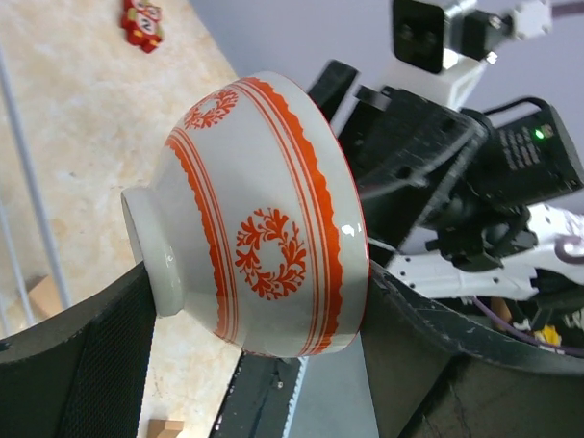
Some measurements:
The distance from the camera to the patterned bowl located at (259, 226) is 12.0 cm.
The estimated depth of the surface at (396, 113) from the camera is 24.6 cm.
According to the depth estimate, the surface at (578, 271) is 46.8 cm from the camera.
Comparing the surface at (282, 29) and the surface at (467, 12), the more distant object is the surface at (282, 29).
